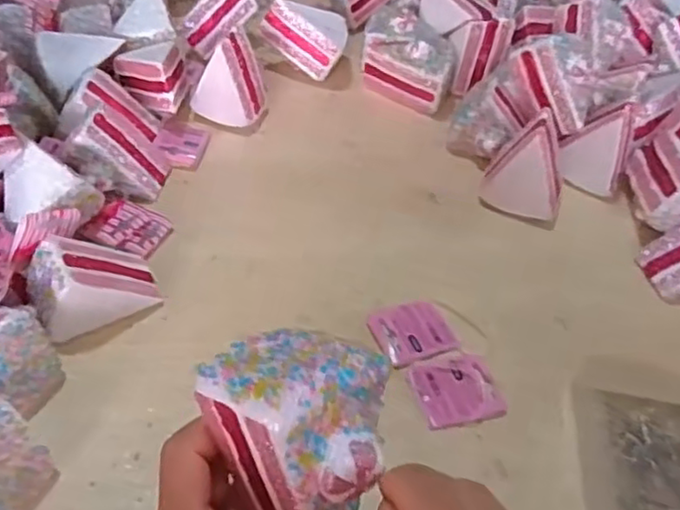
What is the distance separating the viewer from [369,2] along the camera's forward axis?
785 mm

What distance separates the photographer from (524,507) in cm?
44.6

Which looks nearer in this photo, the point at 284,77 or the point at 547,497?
the point at 547,497

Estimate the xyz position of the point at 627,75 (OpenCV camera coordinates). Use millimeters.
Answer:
(267, -170, 645)

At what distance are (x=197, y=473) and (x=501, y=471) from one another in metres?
0.26

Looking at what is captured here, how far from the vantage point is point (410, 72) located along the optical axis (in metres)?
0.67

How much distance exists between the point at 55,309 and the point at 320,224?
24.2 cm

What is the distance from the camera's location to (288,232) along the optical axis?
1.885 feet

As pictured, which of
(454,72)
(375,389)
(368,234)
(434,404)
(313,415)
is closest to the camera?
(313,415)

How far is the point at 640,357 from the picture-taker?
0.54 metres

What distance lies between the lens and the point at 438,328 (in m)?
0.52

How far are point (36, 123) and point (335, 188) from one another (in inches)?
10.89

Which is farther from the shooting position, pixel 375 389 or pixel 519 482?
pixel 519 482

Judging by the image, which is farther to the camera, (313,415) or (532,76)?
(532,76)

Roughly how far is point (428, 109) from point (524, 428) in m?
0.34

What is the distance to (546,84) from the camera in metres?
0.62

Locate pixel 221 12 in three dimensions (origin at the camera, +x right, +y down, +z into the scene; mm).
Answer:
(-128, -261, 690)

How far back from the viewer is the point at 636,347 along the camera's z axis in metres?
0.55

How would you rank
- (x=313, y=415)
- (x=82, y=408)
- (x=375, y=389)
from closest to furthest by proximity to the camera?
(x=313, y=415) → (x=375, y=389) → (x=82, y=408)

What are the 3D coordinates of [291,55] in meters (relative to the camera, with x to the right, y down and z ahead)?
(-0.052, -0.210, 0.688)

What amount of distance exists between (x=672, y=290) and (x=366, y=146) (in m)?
0.29

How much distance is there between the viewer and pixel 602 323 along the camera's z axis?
0.55 m

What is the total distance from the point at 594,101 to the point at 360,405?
1.665 ft
